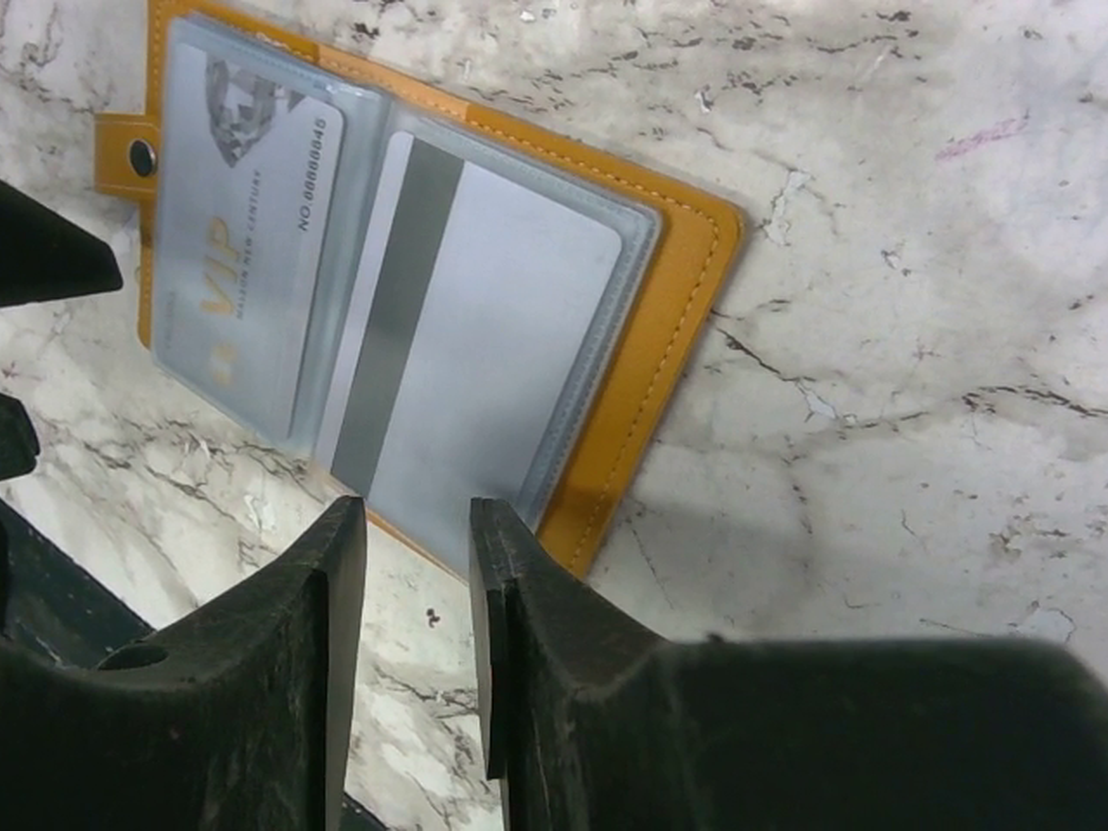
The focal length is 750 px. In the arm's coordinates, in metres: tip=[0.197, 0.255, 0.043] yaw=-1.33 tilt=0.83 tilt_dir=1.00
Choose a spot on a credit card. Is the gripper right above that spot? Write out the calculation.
Credit card: pixel (487, 267)
Spot straight below the gripper: (477, 481)
Gap right in the image: about 0.002 m
Gap up in the image: about 0.047 m
Image right, in the arm's axes = (cos(yaw), sin(yaw)) = (cos(-1.33), sin(-1.33)) = (0.238, -0.971)
Image up, in the arm's axes = (-sin(yaw), cos(yaw)) = (0.971, 0.238)
Move = gap right * image right + gap up * image up = 0.002 * (0.238, -0.971) + 0.047 * (0.971, 0.238) = (0.046, 0.009) m
Goal = tip + move = (0.197, 0.255) + (0.046, 0.009) = (0.243, 0.264) m
Length of the move = sqrt(0.046^2 + 0.009^2) = 0.047 m
Lined up (within 0.02 m)? 0.047 >= 0.02, so no
